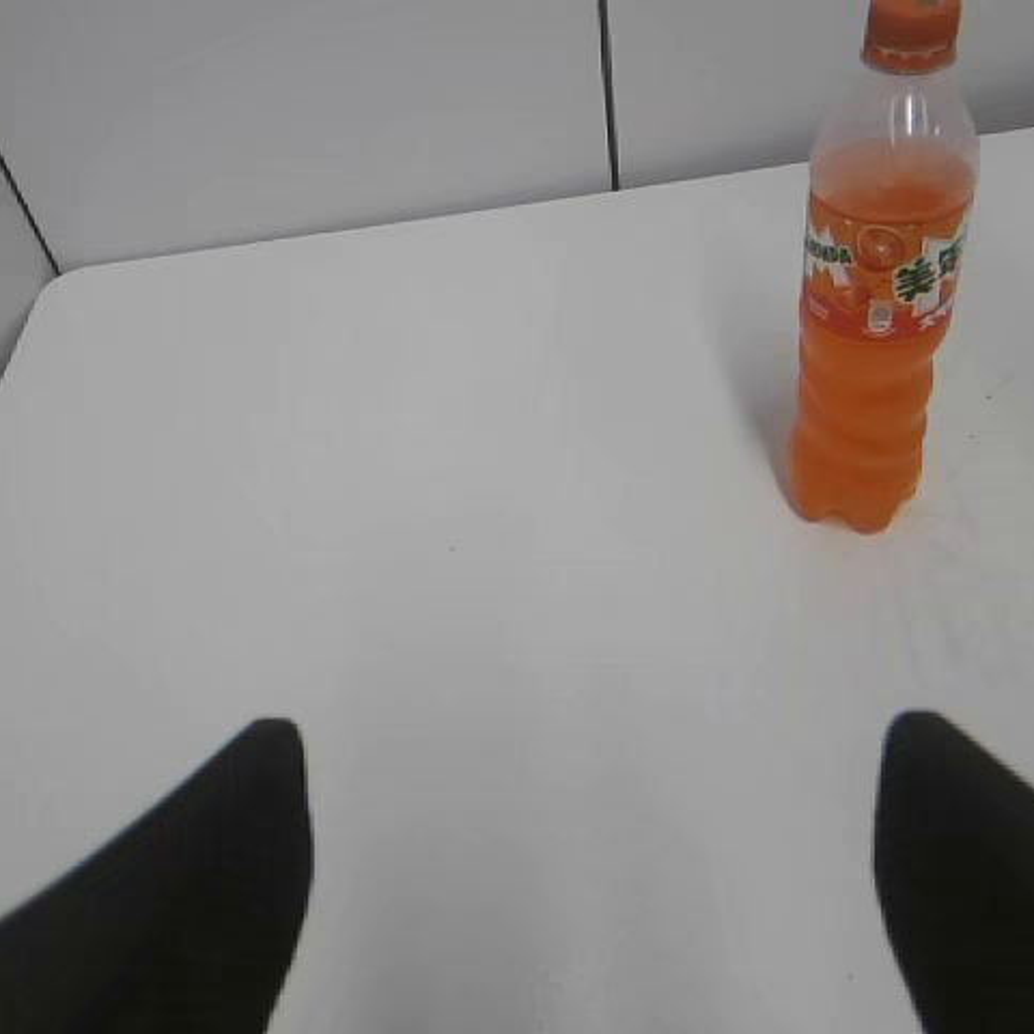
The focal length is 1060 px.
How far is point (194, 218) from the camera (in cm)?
74.2
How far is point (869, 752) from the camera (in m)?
0.426
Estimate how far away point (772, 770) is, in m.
0.425
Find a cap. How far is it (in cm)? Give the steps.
Position in the image: (912, 33)
Endpoints: (864, 37), (957, 37)
Apparent size = 957 - 864 = 93 px
Physical size ≈ 3.0 cm
Distance = focal length * physical size / apparent size = 1060 * 3.0 / 93 = 34.2 cm
